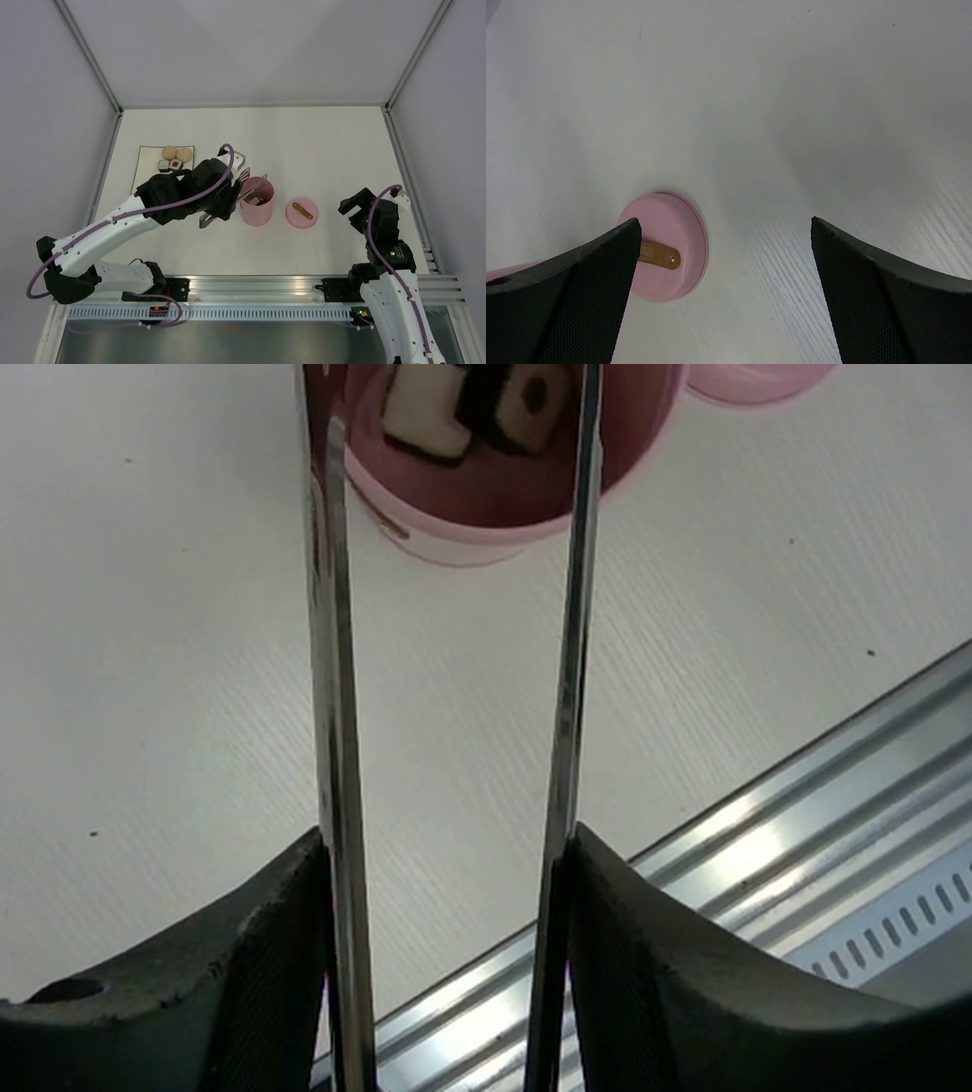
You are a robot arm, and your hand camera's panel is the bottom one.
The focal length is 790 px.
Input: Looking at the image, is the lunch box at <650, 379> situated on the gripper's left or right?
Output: For the lunch box at <650, 379>, it's right.
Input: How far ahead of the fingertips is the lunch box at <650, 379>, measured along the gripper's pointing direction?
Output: 15.3 centimeters.
